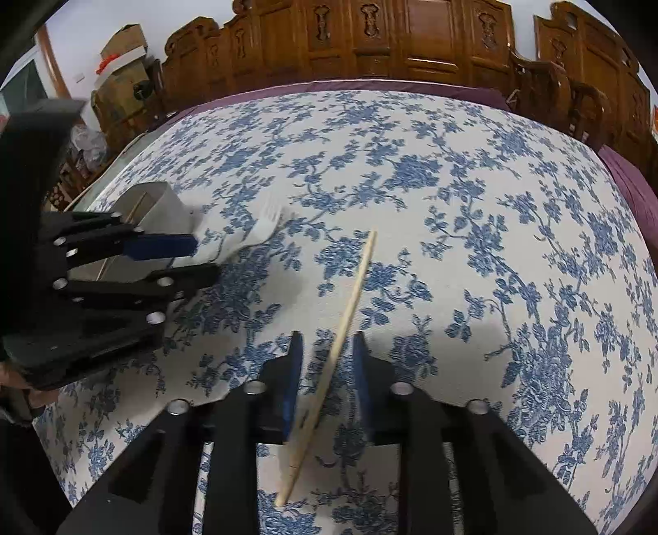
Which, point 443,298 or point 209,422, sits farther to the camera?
point 443,298

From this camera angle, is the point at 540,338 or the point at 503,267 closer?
the point at 540,338

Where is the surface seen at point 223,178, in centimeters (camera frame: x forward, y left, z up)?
(27.9, 13.0, 12.3)

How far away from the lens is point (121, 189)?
389 mm

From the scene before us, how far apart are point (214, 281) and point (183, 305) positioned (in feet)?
0.17

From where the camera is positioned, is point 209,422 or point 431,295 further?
point 431,295

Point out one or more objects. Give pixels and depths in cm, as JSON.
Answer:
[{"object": "wooden chopstick", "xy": [350, 305], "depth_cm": 15.8}, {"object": "white fork", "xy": [263, 231], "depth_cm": 20.6}]

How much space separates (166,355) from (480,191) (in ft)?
0.99

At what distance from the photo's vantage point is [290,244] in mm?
195

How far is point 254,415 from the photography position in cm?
6.6

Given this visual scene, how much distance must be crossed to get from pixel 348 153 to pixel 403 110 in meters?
0.16

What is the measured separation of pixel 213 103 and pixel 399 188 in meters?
1.44

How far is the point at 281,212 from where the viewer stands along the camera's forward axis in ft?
0.71

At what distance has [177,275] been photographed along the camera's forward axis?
0.13 m

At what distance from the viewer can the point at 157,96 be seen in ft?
3.75

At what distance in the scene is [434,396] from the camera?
0.12 metres

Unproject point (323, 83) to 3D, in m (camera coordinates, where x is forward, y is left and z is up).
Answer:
(0.827, 0.015, 0.807)

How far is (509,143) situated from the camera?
0.24 meters
